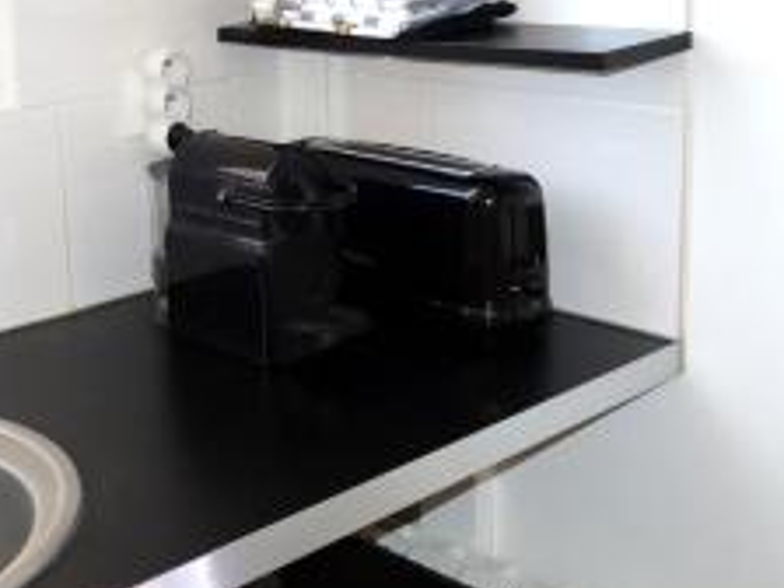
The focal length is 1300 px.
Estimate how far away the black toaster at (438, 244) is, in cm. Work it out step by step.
Edges: (299, 144), (543, 191)
Physical size ≈ 29.7 cm
Size in the image = sqrt((543 - 299)^2 + (191 - 144)^2) = 248 px
Depth = focal length * physical size / size in the image = 1300 * 29.7 / 248 = 155.7 cm
